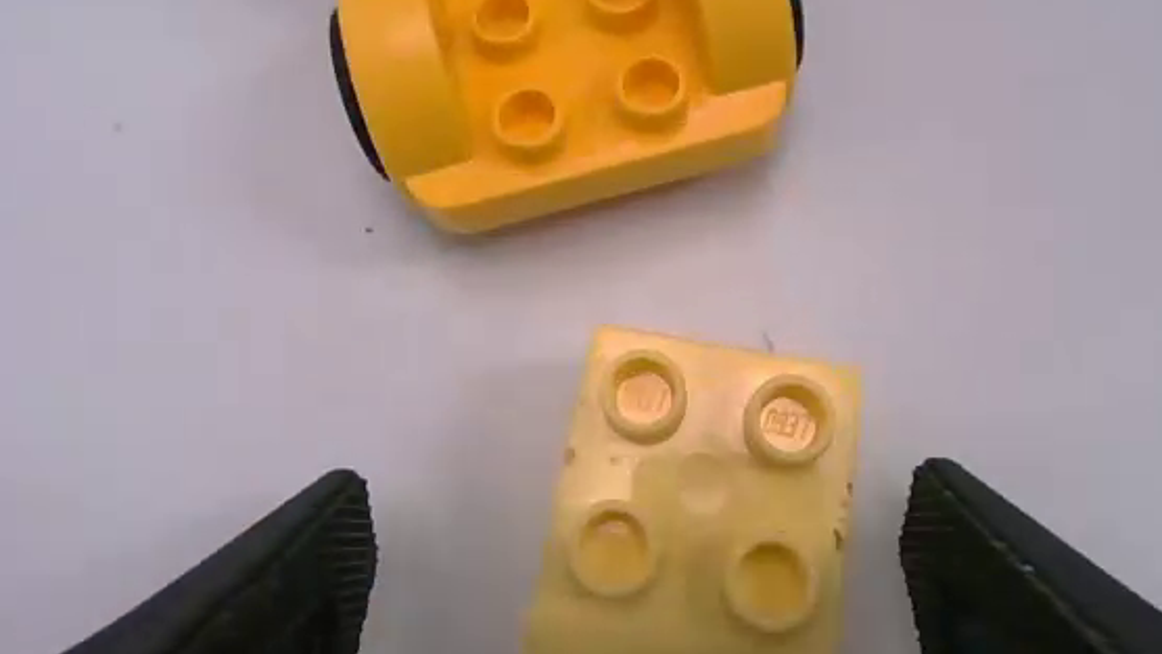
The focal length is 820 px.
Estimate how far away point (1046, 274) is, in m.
0.12
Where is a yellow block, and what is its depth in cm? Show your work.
Location: (707, 489)
Edge pixels: (552, 516), (845, 542)
Apparent span = sqrt((845 - 552)^2 + (542 - 516)^2) = 294 px
Physical span: about 3.2 cm
Depth = focal length * physical span / apparent span = 820 * 3.2 / 294 = 8.9 cm
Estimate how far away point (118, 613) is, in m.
0.10
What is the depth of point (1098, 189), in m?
0.12
